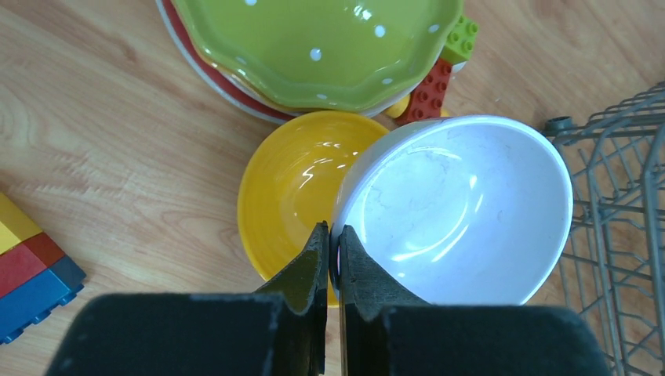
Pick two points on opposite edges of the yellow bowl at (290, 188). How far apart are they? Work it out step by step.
Real size ~ 10.3 cm
Edges: (247, 255), (340, 112)
Apparent size = sqrt((340 - 247)**2 + (255 - 112)**2) = 171 px
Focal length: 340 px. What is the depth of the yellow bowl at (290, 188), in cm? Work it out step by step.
Distance from the camera = focal length * real size / apparent size = 340 * 10.3 / 171 = 20.5 cm
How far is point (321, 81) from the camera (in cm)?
21.7
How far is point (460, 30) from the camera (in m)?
0.280
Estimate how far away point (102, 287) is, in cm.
23.2
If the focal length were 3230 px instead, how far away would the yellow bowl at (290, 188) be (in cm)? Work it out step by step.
Distance from the camera = focal length * real size / apparent size = 3230 * 10.3 / 171 = 194.6 cm
